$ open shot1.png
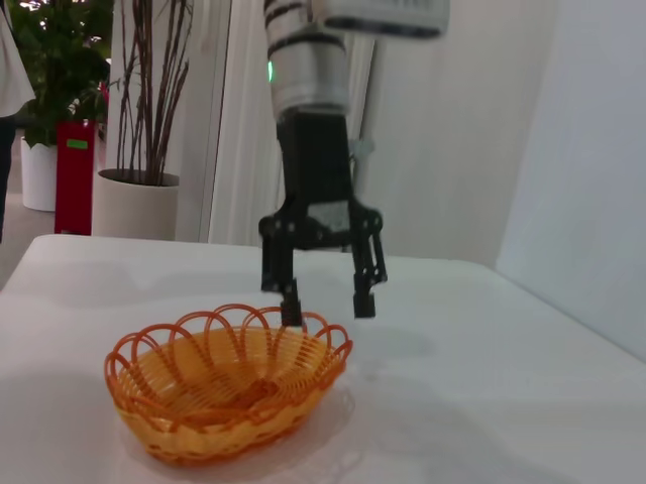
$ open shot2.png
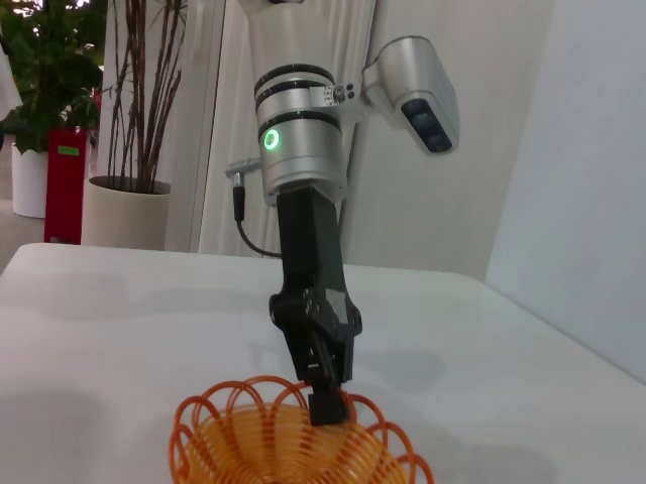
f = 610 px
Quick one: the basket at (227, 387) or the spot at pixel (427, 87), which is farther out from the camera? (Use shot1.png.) the spot at pixel (427, 87)
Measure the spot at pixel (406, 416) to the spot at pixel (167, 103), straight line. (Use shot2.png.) around 1.954 m
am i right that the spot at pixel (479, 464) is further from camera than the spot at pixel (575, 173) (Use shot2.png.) no
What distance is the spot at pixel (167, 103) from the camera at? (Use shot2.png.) around 2.200 m
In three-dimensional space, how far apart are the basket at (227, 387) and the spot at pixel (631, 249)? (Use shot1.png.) around 0.467 m
